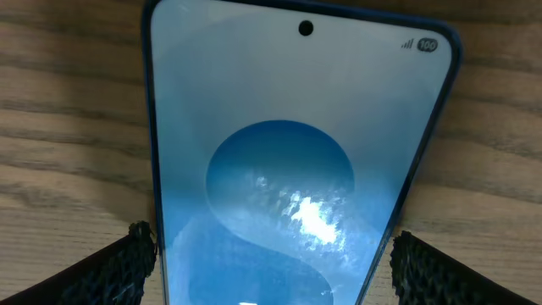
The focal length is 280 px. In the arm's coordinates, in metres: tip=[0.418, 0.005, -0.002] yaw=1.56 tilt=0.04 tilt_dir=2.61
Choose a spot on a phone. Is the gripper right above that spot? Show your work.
Phone: pixel (298, 87)
Spot straight below the gripper: (270, 250)
Gap right in the image ≈ 0.007 m
Gap up in the image ≈ 0.056 m
Image right, in the arm's axes = (cos(yaw), sin(yaw)) = (cos(1.56), sin(1.56)) = (0.011, 1.000)
Image up, in the arm's axes = (-sin(yaw), cos(yaw)) = (-1.000, 0.011)
Move = gap right × image right + gap up × image up = 0.007 × (0.011, 1.000) + 0.056 × (-1.000, 0.011) = (-0.056, 0.008) m
New position = tip + move = (0.418, 0.005) + (-0.056, 0.008) = (0.362, 0.013) m
Distance to move = √((-0.056)² + 0.008²) = 0.057 m
Lined up (within 0.02 m)? 0.057 ≥ 0.02, so no
